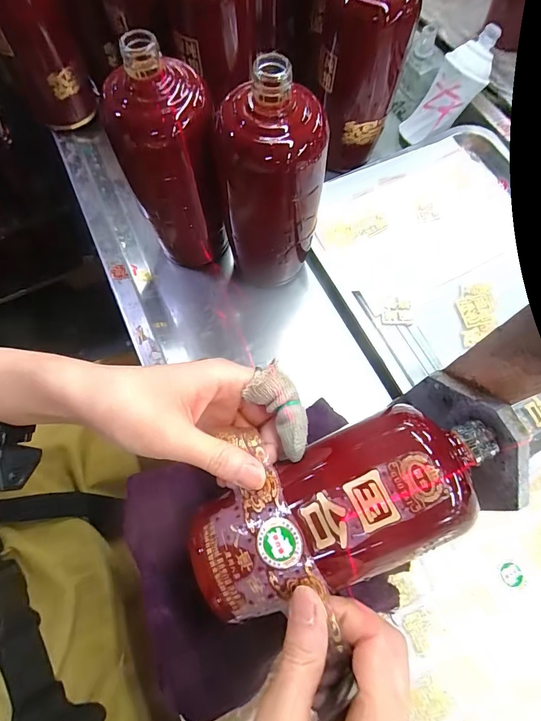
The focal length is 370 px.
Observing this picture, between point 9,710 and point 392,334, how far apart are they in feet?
1.397

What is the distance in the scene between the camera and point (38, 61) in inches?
16.62

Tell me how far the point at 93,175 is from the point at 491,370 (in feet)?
1.572

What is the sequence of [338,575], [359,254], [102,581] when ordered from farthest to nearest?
1. [359,254]
2. [102,581]
3. [338,575]

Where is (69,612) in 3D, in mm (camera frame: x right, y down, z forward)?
(-165, 208, 308)

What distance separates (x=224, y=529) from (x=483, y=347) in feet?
0.606

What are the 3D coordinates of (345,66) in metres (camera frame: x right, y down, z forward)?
(0.076, -0.298, 0.377)

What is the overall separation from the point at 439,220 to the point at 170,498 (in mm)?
396

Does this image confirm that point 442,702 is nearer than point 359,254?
Yes

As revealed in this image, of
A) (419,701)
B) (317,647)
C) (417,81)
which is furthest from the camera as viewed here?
(417,81)

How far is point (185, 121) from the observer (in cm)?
27.0

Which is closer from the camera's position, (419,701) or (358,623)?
(358,623)

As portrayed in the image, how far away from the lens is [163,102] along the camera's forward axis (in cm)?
25.7

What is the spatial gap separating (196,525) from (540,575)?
0.271m

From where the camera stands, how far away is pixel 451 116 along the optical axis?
441 mm

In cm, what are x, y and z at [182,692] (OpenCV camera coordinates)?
(-5.6, 21.2, 23.8)

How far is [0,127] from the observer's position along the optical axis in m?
0.758

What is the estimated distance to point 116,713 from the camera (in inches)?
12.97

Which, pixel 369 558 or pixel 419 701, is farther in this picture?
pixel 419 701

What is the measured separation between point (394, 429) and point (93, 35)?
0.536 metres

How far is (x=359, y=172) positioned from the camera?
1.389 feet

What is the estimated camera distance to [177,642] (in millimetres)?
249

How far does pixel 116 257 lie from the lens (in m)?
0.410
